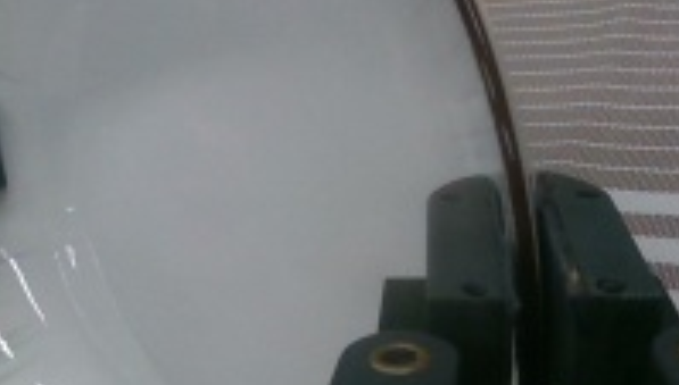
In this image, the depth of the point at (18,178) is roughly 201 millimetres.
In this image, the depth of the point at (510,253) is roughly 88 millimetres.
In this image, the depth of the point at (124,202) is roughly 192 millimetres.
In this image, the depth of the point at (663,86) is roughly 317 millimetres.
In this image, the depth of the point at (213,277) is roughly 182 millimetres.
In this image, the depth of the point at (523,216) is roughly 92 millimetres.
